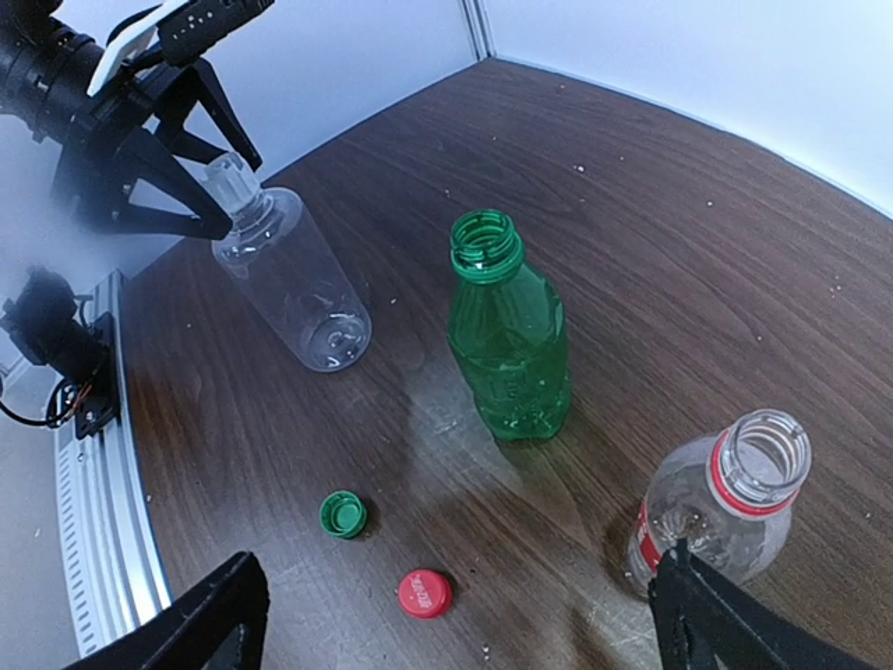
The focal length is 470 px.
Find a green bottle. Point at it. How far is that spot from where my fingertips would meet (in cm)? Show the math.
Where the fingertips would meet: at (460, 585), depth ≈ 9.2 cm
Green bottle: at (507, 320), depth ≈ 20.6 cm
Ahead = object depth - fingertip depth = 20.6 - 9.2 = 11.4 cm
Right of the fingertips ≈ 2.2 cm
Down from the fingertips ≈ -6.0 cm
Straight-line distance = √(ahead² + right² + down²) = √(11.4² + 2.2² + (-6.0)²) = 13.1 cm
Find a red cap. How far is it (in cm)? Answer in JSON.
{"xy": [426, 592], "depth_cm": 24.1}
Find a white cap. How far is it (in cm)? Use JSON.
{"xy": [230, 182], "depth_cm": 25.0}
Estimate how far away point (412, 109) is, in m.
0.647
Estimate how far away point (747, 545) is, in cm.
12.4
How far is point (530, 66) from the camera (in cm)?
66.2
